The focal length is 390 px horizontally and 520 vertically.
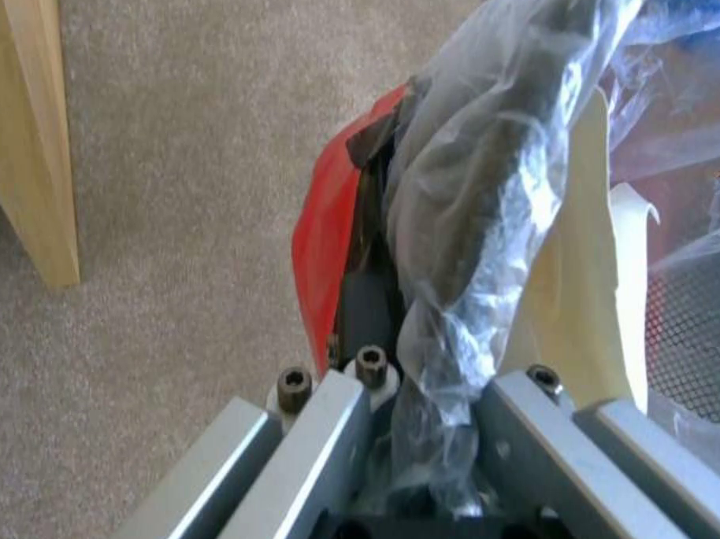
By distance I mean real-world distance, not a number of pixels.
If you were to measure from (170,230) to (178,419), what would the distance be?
131mm

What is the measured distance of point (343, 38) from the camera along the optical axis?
53.3cm

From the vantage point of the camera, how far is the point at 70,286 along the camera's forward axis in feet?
1.027

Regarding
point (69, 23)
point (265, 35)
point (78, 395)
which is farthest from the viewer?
point (265, 35)

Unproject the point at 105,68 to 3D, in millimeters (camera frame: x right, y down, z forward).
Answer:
(-247, -147, 365)

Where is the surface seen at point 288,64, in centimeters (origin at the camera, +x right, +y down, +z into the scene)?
(-8.8, -19.0, 47.1)

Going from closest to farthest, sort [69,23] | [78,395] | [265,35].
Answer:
[78,395] < [69,23] < [265,35]

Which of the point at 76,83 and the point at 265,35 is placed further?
the point at 265,35

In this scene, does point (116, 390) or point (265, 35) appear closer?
point (116, 390)

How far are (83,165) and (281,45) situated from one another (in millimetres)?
242

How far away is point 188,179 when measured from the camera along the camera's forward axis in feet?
1.237

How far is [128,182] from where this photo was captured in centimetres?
35.2

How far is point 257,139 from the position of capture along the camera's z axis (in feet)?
1.407

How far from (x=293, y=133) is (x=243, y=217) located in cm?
10.7

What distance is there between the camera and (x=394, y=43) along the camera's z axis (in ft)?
1.951

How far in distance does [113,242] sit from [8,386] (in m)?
0.110

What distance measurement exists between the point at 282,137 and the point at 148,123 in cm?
14.1

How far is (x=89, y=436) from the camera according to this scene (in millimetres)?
299

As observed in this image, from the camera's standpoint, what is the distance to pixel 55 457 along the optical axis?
285 millimetres

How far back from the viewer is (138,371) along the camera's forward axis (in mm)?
326

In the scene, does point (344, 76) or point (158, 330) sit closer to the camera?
point (158, 330)

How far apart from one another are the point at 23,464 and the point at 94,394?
2.10 inches

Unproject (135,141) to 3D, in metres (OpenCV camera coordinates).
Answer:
(-0.215, -0.092, 0.361)
